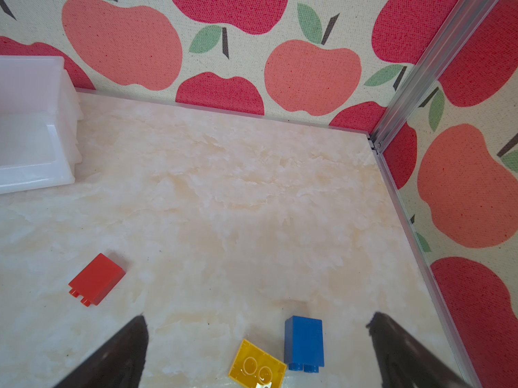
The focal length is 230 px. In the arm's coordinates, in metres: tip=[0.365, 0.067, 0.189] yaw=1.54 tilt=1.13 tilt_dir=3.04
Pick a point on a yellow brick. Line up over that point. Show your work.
Yellow brick: at (256, 370)
Spot straight below the gripper: (228, 362)
Error right in the picture ≈ 0.026 m
Error up in the picture ≈ -0.007 m
Picture right, in the arm's axes = (cos(yaw), sin(yaw)) = (cos(1.54), sin(1.54)) = (0.031, 1.000)
Picture up, in the arm's axes = (-sin(yaw), cos(yaw)) = (-1.000, 0.031)
Move = error right × picture right + error up × picture up = 0.026 × (0.031, 1.000) + (-0.007) × (-1.000, 0.031) = (0.008, 0.026) m
Goal = tip + move = (0.365, 0.067) + (0.008, 0.026) = (0.373, 0.093) m
Distance to move = √(0.008² + 0.026²) = 0.027 m
Lined up before moving (within 0.02 m)? 0.027 ≥ 0.02, so no
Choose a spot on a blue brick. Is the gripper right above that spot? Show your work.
Blue brick: at (303, 343)
Spot straight below the gripper: (228, 362)
Error right in the picture ≈ 0.072 m
Error up in the picture ≈ 0.013 m
Picture right, in the arm's axes = (cos(yaw), sin(yaw)) = (cos(1.54), sin(1.54)) = (0.031, 1.000)
Picture up, in the arm's axes = (-sin(yaw), cos(yaw)) = (-1.000, 0.031)
Move = error right × picture right + error up × picture up = 0.072 × (0.031, 1.000) + 0.013 × (-1.000, 0.031) = (-0.011, 0.072) m
Goal = tip + move = (0.365, 0.067) + (-0.011, 0.072) = (0.354, 0.139) m
Distance to move = √((-0.011)² + 0.072²) = 0.073 m
Lined up (within 0.02 m)? 0.073 ≥ 0.02, so no
